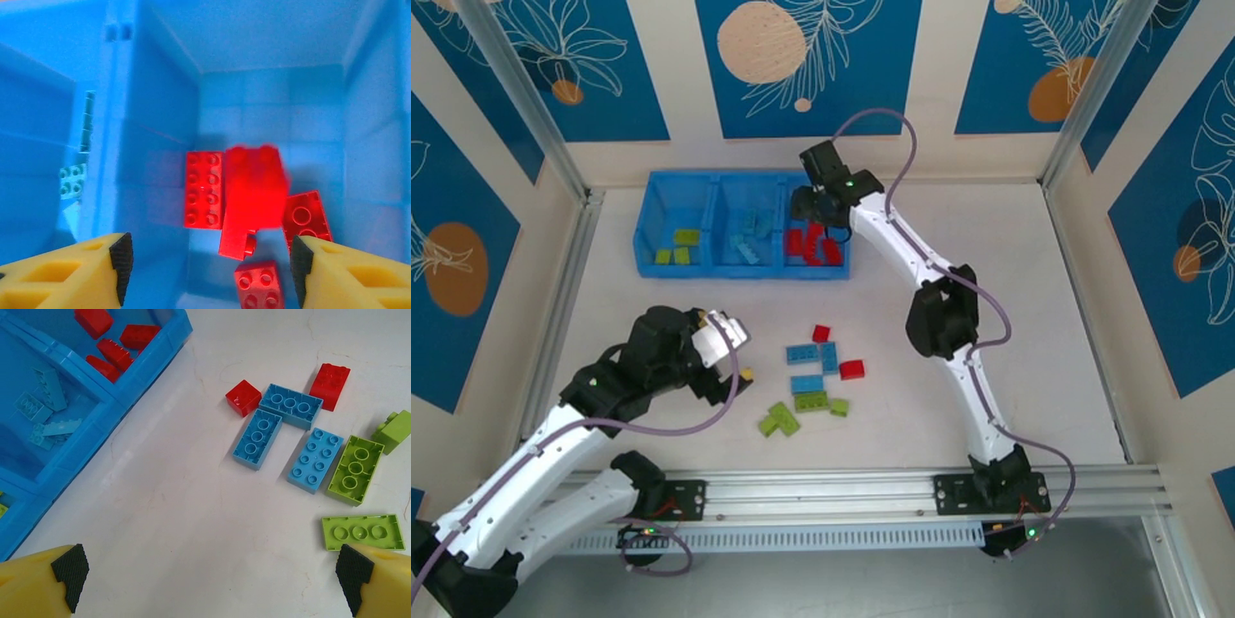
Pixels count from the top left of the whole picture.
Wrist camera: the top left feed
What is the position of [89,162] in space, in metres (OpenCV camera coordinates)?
(-0.065, 0.005, 0.147)

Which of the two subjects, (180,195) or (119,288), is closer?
(119,288)

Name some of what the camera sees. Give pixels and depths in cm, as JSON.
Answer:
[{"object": "blurred red brick", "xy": [252, 193], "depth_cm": 18.2}]

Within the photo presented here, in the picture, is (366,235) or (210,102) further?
(210,102)

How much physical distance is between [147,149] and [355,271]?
129 mm

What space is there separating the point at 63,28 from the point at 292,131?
195 mm

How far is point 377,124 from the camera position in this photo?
137 millimetres

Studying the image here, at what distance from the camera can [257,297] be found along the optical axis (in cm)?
19.1

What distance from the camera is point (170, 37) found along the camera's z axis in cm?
18.7

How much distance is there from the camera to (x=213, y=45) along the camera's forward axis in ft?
0.659

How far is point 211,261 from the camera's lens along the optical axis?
22.6 cm

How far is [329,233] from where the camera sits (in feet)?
0.595

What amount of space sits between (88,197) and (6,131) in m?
0.148

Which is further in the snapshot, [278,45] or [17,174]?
[17,174]

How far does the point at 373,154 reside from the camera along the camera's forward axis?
5.57 inches

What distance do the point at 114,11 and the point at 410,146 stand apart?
0.167 m

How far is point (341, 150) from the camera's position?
0.205m

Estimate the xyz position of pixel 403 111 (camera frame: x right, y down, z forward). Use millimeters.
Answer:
(83, -18, 109)
